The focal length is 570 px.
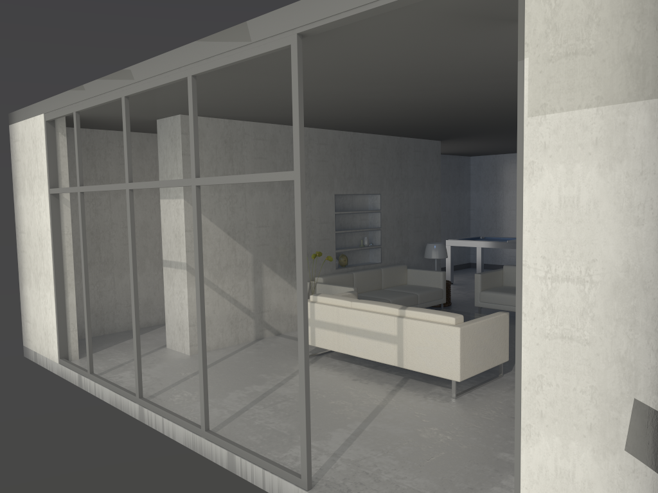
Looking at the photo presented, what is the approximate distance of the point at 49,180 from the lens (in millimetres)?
5617

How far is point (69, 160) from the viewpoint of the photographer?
21.7ft

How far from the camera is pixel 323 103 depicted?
17.4 feet

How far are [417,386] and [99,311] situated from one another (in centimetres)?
415

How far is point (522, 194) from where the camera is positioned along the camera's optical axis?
214 centimetres

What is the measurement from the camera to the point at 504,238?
10765mm

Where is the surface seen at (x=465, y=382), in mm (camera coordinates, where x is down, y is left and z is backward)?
(1183, -1189, -4962)

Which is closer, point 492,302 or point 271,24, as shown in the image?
point 271,24

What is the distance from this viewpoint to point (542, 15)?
2.03 meters

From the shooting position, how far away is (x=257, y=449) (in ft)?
12.1

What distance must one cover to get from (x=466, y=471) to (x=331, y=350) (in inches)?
110

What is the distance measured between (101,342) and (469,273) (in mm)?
7800

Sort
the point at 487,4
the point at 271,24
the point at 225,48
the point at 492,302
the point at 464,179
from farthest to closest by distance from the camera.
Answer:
the point at 464,179
the point at 492,302
the point at 225,48
the point at 271,24
the point at 487,4

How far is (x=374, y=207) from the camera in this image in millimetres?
8150

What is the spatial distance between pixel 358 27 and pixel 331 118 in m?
3.34

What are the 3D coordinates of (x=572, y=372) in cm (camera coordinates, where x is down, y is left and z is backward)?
(45, -88, -205)

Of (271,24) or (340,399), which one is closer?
(271,24)

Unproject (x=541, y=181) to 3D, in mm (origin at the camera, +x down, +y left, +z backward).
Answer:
(-236, -775, -2080)

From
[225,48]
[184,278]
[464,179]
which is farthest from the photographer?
[464,179]

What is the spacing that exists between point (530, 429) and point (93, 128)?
243 inches

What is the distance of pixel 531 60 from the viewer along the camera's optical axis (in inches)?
81.7

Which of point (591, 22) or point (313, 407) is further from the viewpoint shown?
point (313, 407)

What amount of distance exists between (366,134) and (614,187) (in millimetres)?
6057
